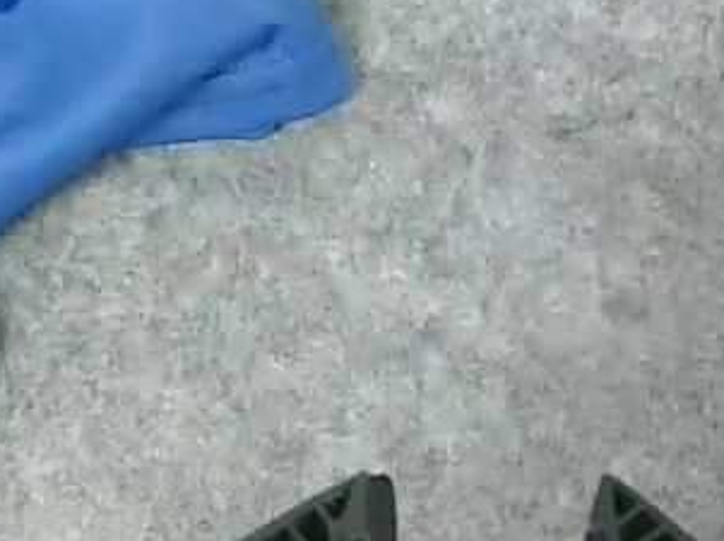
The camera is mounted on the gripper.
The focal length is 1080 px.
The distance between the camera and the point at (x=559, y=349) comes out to 286 mm.
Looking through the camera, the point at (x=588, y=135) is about 288 mm away.
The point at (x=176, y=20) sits 252 mm from the camera.
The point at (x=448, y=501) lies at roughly 286 mm from the camera.
